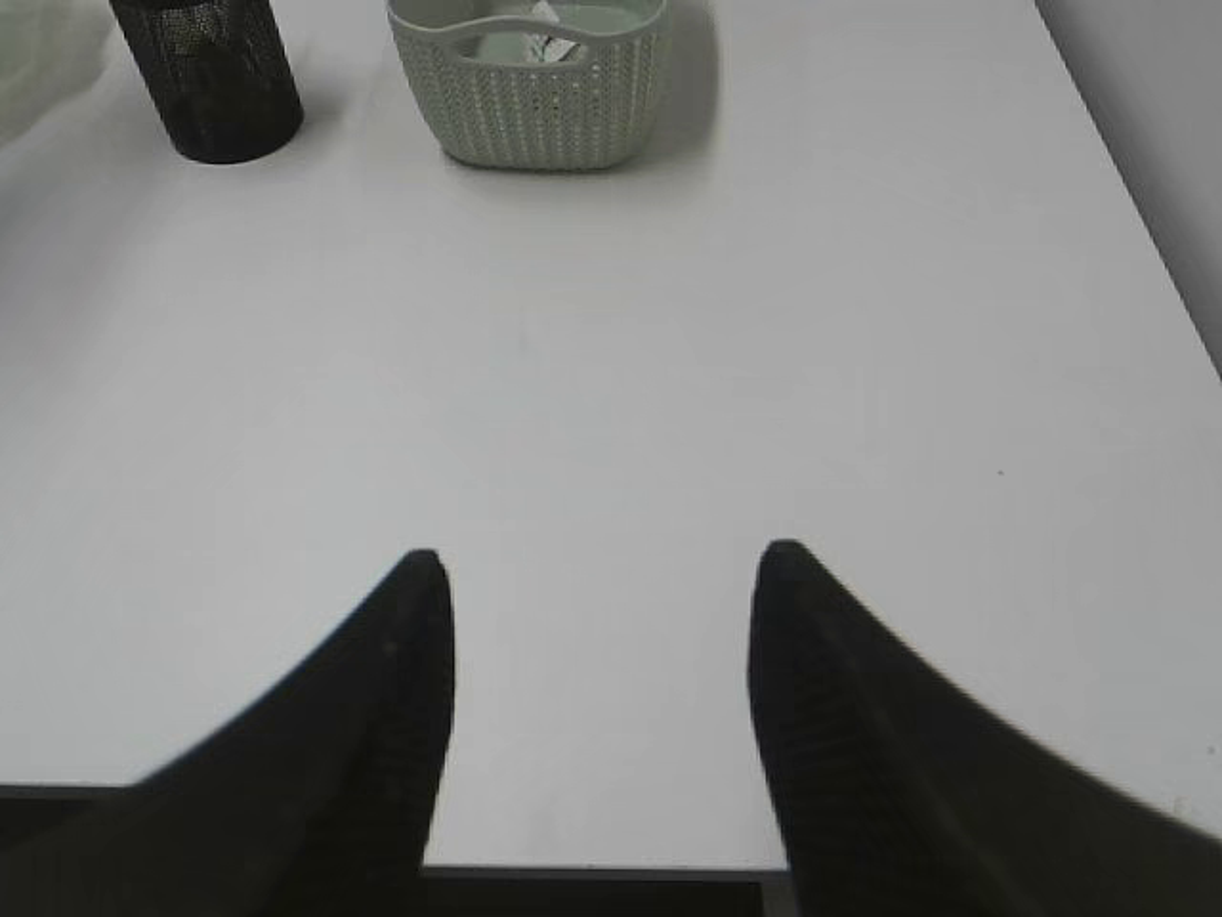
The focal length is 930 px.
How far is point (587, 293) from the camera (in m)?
0.467
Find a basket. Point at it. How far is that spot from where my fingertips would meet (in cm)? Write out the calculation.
Where the fingertips would meet: at (606, 620), depth ≈ 12.1 cm
Basket: at (499, 109), depth ≈ 48.8 cm
Forward = object depth - fingertip depth = 48.8 - 12.1 = 36.7 cm
Right of the fingertips ≈ -5.9 cm
Down from the fingertips ≈ -18.8 cm
Straight-line distance = √(forward² + right² + down²) = √(36.7² + (-5.9)² + (-18.8)²) = 41.7 cm
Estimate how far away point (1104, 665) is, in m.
0.343
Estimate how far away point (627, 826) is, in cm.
31.4
